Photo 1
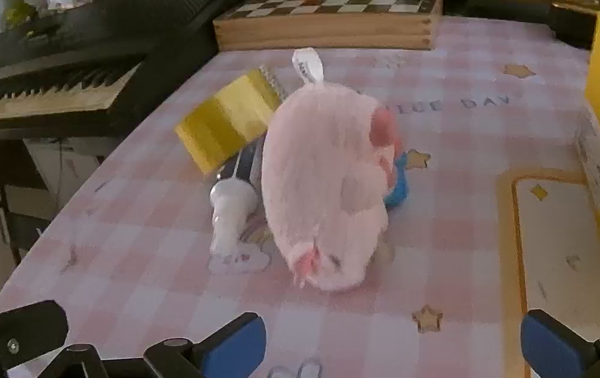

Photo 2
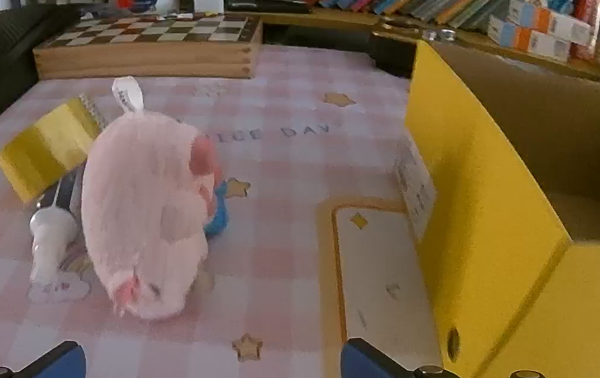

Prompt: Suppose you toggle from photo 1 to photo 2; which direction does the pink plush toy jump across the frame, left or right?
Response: left

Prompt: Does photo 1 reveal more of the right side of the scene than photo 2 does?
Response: no

